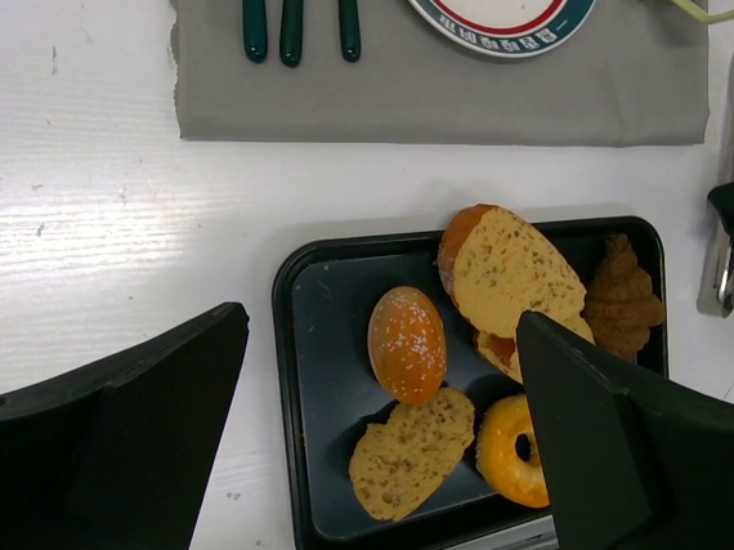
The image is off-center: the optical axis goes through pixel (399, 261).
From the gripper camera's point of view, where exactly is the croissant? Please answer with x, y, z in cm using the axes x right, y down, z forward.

(18.2, 3.1, 41.2)

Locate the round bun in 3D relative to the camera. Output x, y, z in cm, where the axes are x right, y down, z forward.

(0.5, 5.7, 34.1)

